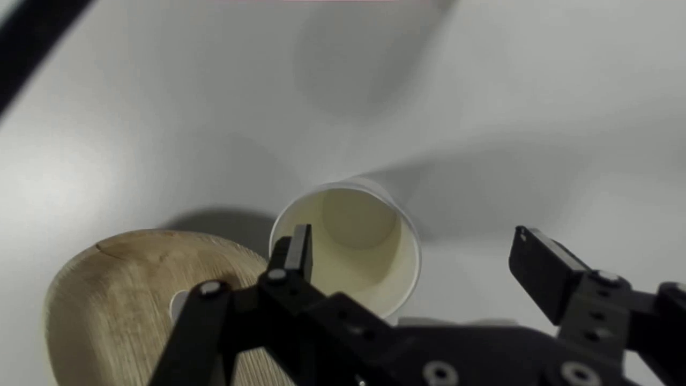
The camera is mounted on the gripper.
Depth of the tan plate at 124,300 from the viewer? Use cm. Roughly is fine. 32 cm
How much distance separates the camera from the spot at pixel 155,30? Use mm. 271 mm
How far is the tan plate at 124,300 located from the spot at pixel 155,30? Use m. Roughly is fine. 0.23 m
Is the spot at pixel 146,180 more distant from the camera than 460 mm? nope
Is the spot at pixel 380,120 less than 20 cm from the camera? nope
